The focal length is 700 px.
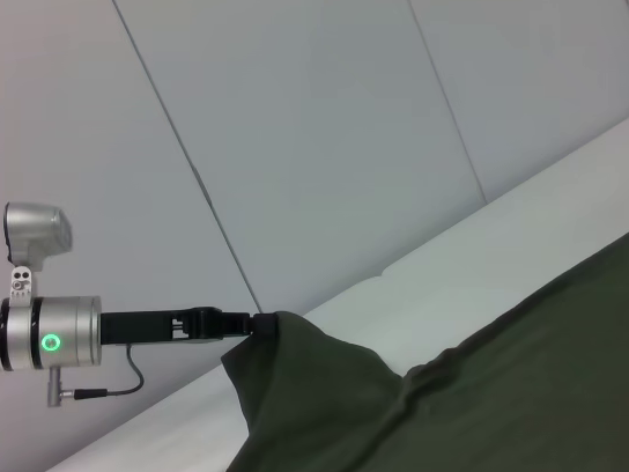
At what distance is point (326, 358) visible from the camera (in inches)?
23.16

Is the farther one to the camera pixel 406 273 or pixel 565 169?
pixel 565 169

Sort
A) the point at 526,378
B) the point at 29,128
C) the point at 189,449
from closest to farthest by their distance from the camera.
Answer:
1. the point at 526,378
2. the point at 189,449
3. the point at 29,128

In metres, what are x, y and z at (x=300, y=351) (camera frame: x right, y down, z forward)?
(-0.012, 0.097, 0.588)

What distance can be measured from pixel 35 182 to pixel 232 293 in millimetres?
265

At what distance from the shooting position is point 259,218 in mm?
891

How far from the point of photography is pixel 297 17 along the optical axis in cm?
90.5

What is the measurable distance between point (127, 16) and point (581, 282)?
1.883ft

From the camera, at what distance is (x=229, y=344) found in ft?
2.878

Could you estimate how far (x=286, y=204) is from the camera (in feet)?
2.971

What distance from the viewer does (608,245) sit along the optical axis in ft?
2.193

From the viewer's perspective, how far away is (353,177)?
0.945 meters

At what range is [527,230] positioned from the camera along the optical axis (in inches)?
32.63

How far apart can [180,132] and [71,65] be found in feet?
0.467

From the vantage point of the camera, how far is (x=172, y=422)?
73.7 centimetres

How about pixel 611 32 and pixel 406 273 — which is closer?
pixel 406 273

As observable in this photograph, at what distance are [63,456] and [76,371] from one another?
0.094 m

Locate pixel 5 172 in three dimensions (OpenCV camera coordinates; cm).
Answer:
(-33.8, -6.9, 76.7)

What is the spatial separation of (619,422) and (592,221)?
393 millimetres

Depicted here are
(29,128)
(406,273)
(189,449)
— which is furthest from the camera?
(406,273)

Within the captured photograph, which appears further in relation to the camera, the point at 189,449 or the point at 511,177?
the point at 511,177

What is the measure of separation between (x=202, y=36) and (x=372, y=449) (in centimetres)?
56.2

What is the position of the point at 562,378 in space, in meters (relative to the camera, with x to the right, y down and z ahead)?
(0.168, 0.097, 0.482)
